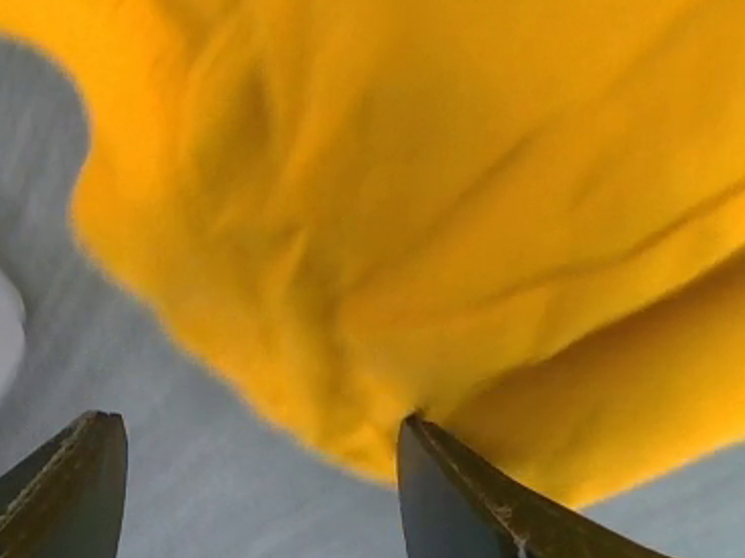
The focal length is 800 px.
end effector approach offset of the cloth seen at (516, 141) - 0.018 metres.
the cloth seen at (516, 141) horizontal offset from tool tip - Right: 0.040 metres.
